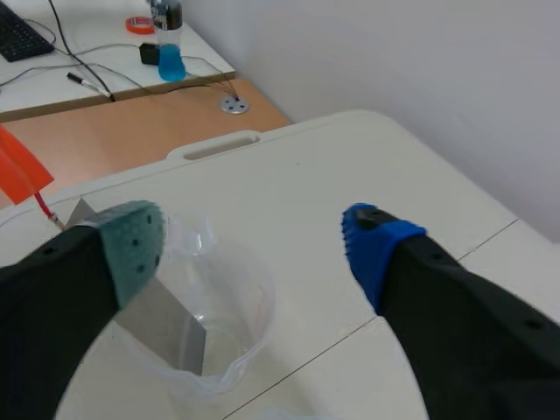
Query: What's the z-distance of the plate at pixel <162, 319> from the camera? Answer in a sentence.
Result: The camera is 0.222 m from the plate at pixel <162, 319>.
Query: Please compare pixel <202, 69> and pixel <342, 297> and say which is nearer to the camera. Answer in a sentence.
Result: Pixel <342, 297> is closest.
Query: From the camera's point of view, is pixel <21, 14> more than 2 m away? True or false?
Result: False.
Query: What distance is pixel <276, 181> from the camera at? Tell me briefly.
Result: Maybe 0.422 m.
Query: Let me know the depth of pixel <234, 352>. Answer in a sentence.
Result: It's roughly 0.284 m from the lens.
